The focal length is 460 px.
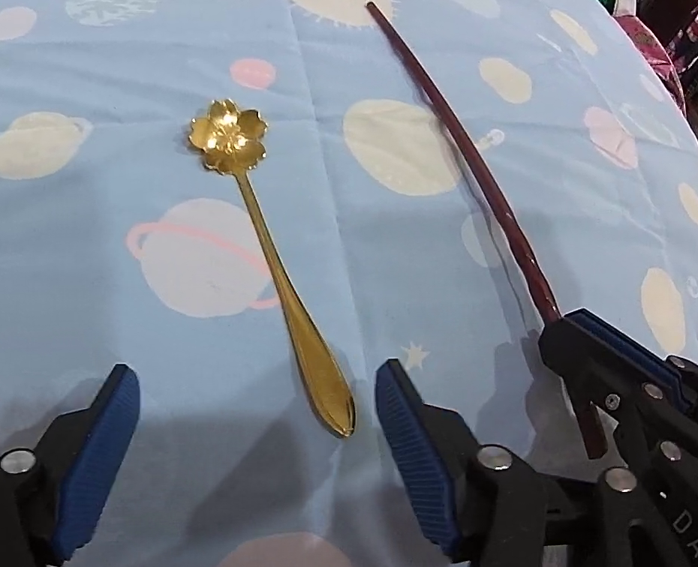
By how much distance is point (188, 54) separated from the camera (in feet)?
0.559

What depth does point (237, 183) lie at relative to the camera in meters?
0.154

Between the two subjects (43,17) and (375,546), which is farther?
(43,17)

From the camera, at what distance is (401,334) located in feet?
0.498

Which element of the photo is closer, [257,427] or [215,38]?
[257,427]

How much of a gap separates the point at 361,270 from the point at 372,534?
8.6 cm

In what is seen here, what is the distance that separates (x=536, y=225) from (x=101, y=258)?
17.2cm

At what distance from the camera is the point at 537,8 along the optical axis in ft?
0.932

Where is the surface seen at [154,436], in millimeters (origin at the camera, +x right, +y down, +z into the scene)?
(-53, 44, 117)

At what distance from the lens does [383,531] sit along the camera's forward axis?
4.97 inches

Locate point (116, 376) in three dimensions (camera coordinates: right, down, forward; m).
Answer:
(-0.056, 0.024, 0.101)

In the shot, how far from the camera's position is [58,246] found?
12.6 cm

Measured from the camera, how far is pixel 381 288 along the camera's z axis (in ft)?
0.511

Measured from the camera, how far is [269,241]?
150mm

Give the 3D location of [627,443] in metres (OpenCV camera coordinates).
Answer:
(0.084, 0.047, 0.112)

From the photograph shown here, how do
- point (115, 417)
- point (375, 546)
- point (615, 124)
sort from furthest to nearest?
point (615, 124)
point (375, 546)
point (115, 417)

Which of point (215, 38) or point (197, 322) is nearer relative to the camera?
point (197, 322)

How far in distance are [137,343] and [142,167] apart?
2.49 inches

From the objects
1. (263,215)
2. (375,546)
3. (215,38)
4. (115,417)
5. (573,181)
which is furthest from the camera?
(573,181)

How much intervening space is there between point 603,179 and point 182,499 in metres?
0.242

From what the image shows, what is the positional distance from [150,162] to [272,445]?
0.340 feet

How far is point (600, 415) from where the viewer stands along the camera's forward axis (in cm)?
16.2

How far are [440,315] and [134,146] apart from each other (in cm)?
12.4
